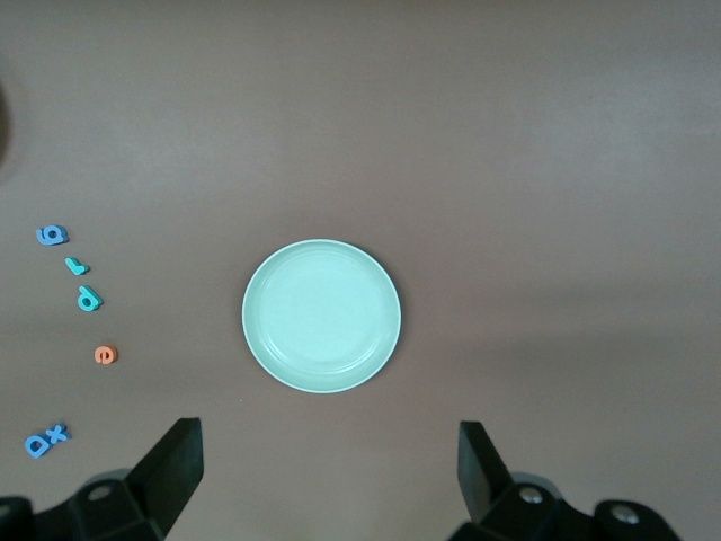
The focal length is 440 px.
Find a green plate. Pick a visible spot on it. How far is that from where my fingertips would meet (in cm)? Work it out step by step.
Where the fingertips would meet: at (334, 431), depth ≈ 16.4 cm
Green plate: at (320, 316), depth ≈ 56.4 cm
Ahead = object depth − fingertip depth = 56.4 − 16.4 = 40.0 cm
Right of the fingertips ≈ -4.4 cm
Down from the fingertips ≈ -0.3 cm
Distance = √(ahead² + right² + down²) = √(40.0² + (-4.4)² + (-0.3)²) = 40.2 cm
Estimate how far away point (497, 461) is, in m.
0.121
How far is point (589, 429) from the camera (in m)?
0.582
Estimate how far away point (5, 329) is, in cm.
58.5
